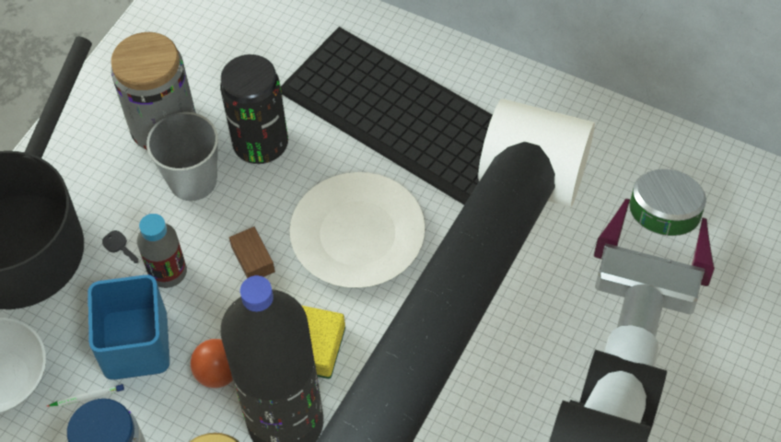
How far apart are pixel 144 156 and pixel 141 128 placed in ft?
0.181

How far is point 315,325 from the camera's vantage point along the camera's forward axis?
5.165ft

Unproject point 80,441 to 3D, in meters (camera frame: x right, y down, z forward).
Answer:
(-0.324, 0.231, 1.417)

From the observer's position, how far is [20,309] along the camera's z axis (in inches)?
64.27

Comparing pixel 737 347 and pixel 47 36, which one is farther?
pixel 47 36

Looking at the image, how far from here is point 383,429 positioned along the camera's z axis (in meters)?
1.025

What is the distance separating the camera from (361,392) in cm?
104.9

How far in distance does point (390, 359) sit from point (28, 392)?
648 mm

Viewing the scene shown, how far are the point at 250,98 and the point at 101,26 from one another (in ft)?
4.127

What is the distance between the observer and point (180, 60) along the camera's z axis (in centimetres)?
166.5

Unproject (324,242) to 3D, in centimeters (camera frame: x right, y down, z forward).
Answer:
(-8.1, 2.7, 166.7)

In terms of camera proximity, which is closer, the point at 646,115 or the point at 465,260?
the point at 465,260

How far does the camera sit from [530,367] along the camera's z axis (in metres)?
1.576

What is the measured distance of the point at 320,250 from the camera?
1.657m

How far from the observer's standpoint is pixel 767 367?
1.568 metres

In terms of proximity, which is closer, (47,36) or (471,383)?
(471,383)

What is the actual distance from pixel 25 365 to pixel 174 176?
284 mm
